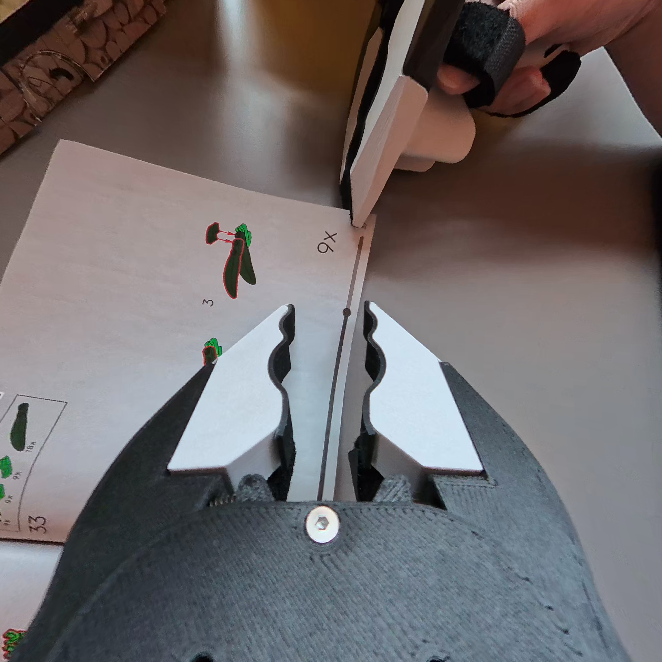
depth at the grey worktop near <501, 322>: 18 centimetres
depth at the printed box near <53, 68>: 14 centimetres
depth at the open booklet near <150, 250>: 15 centimetres
